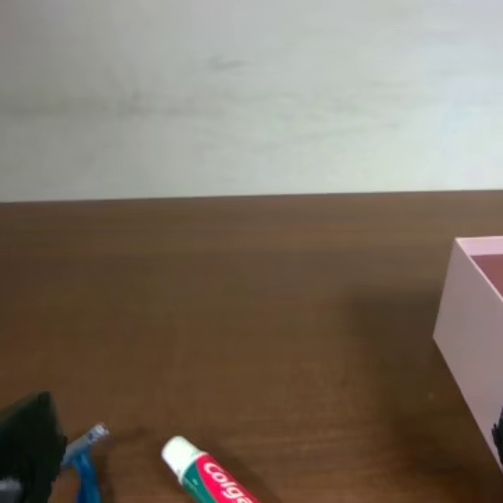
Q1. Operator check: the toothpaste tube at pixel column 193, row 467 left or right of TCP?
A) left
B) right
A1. A

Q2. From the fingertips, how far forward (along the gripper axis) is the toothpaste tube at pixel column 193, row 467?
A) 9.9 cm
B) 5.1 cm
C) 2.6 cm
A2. A

